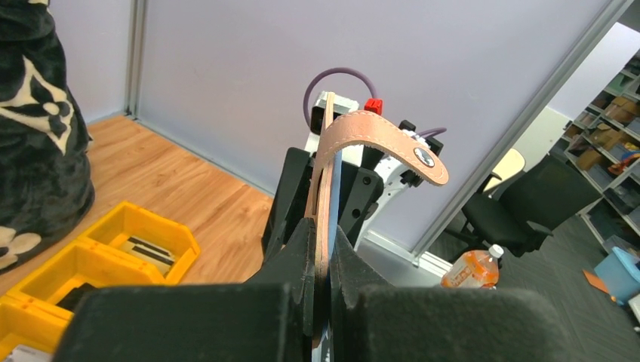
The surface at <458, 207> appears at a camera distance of 88.9 centimetres.
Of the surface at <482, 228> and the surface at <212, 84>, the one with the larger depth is the surface at <482, 228>.
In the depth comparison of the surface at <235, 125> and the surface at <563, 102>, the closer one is the surface at <235, 125>.
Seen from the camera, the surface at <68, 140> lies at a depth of 53.9 centimetres.
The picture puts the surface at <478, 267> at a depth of 83.1 centimetres.
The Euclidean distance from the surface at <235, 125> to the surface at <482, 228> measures 181.3 centimetres.
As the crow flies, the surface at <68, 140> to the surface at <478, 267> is 91.7 centimetres.
